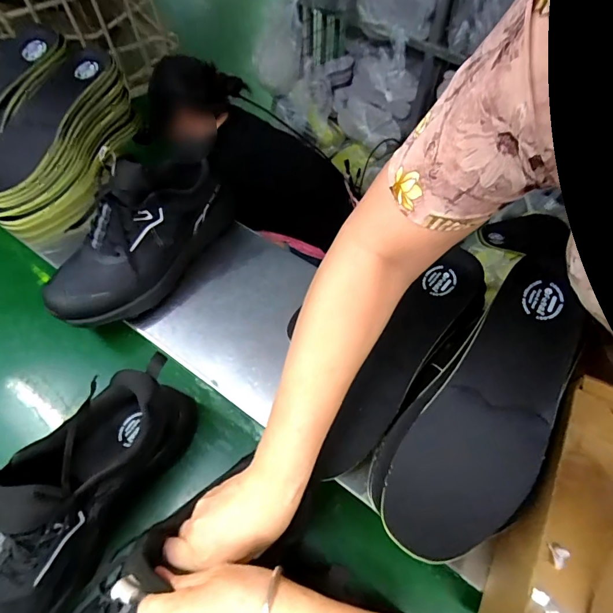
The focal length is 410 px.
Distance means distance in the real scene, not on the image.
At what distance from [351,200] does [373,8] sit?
0.507 meters

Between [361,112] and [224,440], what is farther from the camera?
[361,112]

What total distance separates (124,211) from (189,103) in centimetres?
54.8

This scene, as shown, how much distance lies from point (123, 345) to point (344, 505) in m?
0.378

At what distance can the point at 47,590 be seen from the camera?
0.394 m

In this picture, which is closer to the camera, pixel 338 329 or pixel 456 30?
pixel 338 329

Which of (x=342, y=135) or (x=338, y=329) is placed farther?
(x=342, y=135)

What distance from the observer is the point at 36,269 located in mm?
652

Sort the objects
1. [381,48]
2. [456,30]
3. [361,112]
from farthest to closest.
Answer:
[361,112] > [381,48] > [456,30]

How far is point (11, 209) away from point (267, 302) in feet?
1.428

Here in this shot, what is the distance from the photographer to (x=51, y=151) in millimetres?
636

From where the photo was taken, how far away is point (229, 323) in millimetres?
574

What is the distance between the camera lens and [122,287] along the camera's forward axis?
54.1 centimetres

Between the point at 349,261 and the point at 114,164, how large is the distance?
353 mm

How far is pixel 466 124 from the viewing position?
23.8 centimetres

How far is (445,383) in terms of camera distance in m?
0.369

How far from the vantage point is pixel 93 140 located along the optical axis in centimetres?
69.9

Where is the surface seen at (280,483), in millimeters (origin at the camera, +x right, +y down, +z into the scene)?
(-21, 145, 336)

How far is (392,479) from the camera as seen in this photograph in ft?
1.165

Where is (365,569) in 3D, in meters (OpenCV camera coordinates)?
(0.064, 0.288, 0.449)

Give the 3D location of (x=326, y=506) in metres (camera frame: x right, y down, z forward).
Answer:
(0.023, 0.232, 0.477)

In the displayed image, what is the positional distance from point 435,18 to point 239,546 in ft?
4.246

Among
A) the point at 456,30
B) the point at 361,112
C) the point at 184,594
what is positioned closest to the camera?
the point at 184,594
